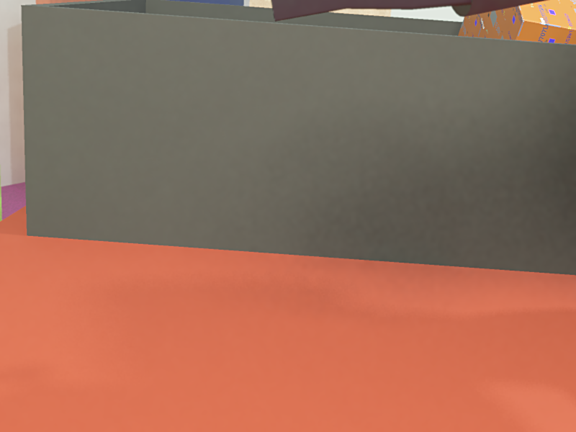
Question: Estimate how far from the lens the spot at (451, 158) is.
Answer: Approximately 57.6 centimeters.

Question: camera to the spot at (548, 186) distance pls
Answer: Approximately 58.1 centimeters.

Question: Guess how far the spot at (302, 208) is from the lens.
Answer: Approximately 58.9 centimeters.

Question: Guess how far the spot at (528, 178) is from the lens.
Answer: Approximately 57.9 centimeters.

